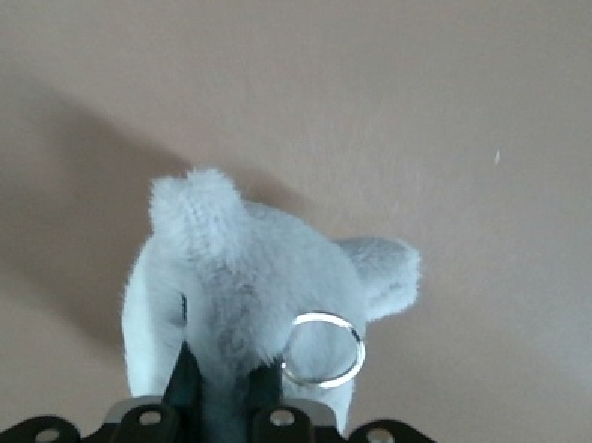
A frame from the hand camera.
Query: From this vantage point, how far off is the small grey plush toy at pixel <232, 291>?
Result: around 5.8 inches
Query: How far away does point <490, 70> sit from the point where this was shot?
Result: around 11.1 inches
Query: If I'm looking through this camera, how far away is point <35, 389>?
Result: around 9.8 inches
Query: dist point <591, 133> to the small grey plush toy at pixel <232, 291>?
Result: around 9.6 inches
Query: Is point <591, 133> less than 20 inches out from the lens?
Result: yes
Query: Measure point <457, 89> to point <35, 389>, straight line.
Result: around 9.2 inches
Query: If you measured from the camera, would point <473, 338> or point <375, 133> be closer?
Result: point <375, 133>
